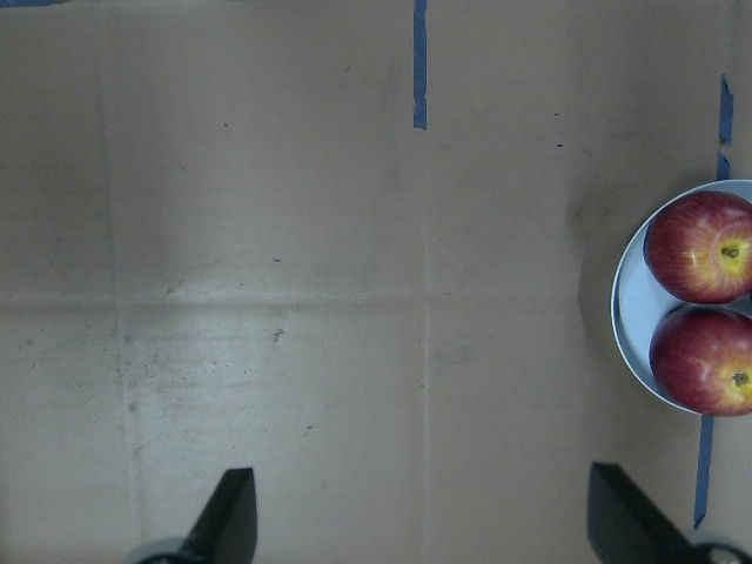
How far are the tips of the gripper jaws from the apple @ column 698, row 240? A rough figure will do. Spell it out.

Thirty centimetres.

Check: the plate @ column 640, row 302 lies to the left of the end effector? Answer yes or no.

No.

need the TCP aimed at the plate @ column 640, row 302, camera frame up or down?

Up.

